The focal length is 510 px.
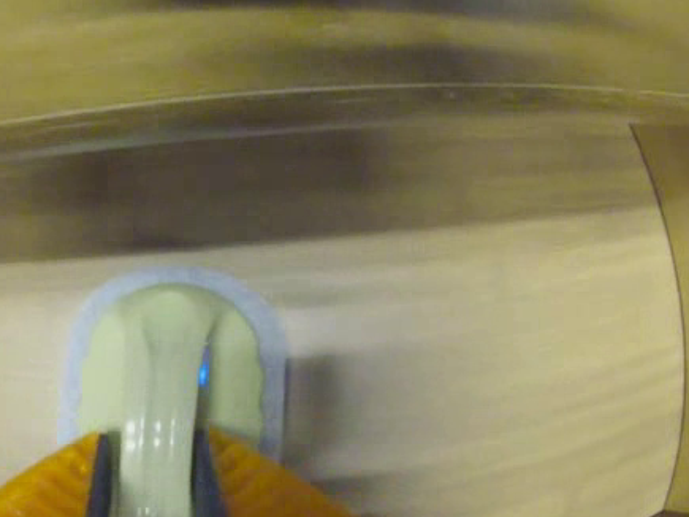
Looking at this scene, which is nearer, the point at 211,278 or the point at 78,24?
the point at 78,24

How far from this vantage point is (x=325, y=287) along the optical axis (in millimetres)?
190

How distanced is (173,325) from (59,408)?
0.229ft

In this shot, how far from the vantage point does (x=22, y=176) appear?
0.175m

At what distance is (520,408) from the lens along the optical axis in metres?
0.197

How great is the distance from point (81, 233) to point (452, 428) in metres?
0.169

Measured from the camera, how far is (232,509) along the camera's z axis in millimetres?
98

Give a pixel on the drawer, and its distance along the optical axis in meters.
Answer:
(466,371), 0.195 meters

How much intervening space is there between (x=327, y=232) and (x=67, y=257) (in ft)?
0.329

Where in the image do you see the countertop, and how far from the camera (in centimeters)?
(133, 22), 7.5 centimeters

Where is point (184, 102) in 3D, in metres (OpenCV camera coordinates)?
(-0.023, -0.028, 0.072)

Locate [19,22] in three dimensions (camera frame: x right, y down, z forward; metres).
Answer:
(-0.056, -0.052, 0.071)

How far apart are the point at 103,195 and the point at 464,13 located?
0.153 meters

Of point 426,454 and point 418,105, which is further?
point 426,454

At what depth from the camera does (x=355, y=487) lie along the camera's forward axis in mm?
173

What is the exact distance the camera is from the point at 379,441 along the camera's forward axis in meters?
0.180

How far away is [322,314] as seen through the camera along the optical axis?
0.614ft

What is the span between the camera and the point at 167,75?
7.3 cm

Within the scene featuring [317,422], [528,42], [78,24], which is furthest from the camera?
[317,422]
